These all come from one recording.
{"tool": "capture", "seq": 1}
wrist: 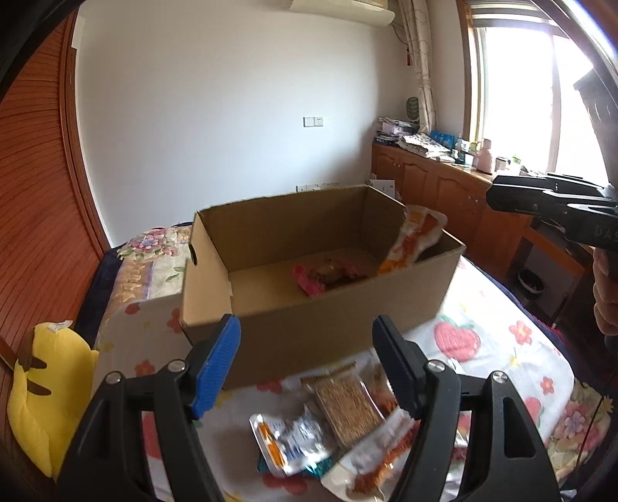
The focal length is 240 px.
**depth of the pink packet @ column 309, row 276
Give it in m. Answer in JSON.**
{"answer_m": 0.36}

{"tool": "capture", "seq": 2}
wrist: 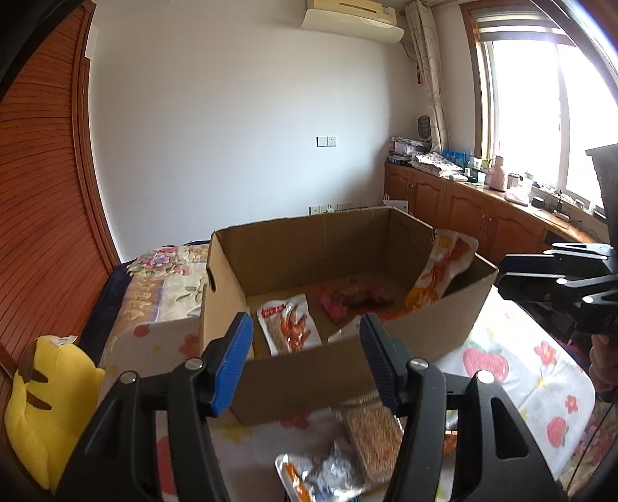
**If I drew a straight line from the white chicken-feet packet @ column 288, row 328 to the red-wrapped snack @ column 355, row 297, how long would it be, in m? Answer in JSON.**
{"answer_m": 0.11}

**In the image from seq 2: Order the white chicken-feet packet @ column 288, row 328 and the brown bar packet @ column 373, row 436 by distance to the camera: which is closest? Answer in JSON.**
{"answer": "brown bar packet"}

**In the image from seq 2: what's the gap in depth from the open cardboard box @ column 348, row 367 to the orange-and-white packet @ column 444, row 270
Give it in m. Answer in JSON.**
{"answer_m": 0.09}

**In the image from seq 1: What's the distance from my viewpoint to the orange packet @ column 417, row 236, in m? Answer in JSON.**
{"answer_m": 0.30}

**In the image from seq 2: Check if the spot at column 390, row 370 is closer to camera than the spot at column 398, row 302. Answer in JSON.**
{"answer": true}

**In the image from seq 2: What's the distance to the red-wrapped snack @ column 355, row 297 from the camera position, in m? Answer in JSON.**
{"answer_m": 0.34}

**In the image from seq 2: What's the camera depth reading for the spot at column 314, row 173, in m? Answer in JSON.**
{"answer_m": 1.88}

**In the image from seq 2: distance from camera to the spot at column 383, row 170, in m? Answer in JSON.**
{"answer_m": 2.04}

